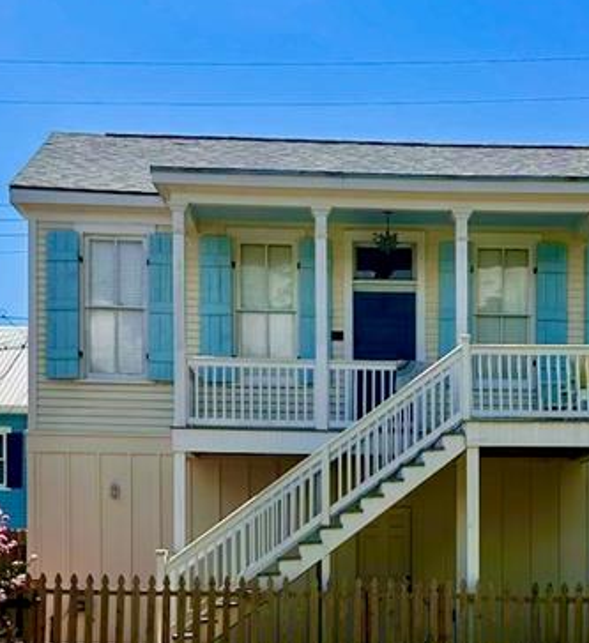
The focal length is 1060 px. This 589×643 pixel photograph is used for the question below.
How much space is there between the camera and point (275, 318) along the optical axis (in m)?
14.6

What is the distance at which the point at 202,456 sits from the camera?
46.8ft

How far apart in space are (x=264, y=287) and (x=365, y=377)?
1.99m

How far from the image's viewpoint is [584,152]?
16.3 metres

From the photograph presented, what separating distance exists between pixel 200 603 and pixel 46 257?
5582 millimetres

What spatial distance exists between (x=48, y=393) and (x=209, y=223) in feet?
10.2

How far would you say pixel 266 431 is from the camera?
13080 mm

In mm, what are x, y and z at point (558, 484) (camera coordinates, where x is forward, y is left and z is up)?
(14547, -3699, -2293)

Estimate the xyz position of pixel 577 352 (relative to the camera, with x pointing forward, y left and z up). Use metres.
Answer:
(12.36, -3.36, -0.36)

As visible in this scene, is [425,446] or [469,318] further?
[469,318]

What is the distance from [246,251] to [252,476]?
3.08 m

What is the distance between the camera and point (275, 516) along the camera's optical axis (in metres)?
11.9

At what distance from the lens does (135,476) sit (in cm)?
1422

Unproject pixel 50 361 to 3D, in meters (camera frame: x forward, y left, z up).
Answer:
(14.32, 3.19, -0.54)

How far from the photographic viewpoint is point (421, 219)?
14427 millimetres

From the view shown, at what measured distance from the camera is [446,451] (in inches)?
469

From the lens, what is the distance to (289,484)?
38.9 feet

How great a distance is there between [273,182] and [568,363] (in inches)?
167

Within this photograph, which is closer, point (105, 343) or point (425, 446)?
point (425, 446)

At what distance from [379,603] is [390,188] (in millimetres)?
5167
